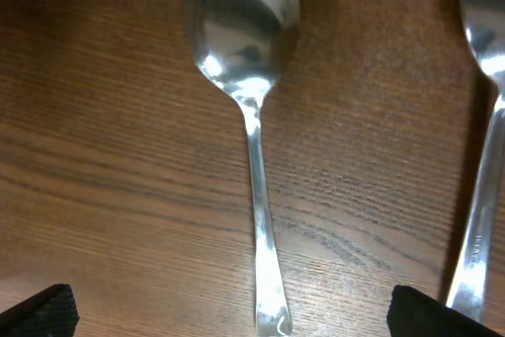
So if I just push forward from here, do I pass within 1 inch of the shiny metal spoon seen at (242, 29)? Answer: nope
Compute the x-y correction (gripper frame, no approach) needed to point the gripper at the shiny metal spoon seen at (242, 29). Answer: 0.2 inches right; 2.8 inches up
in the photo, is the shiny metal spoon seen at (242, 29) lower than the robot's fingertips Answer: nope
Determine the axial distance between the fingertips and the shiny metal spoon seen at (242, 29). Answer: around 2.6 inches
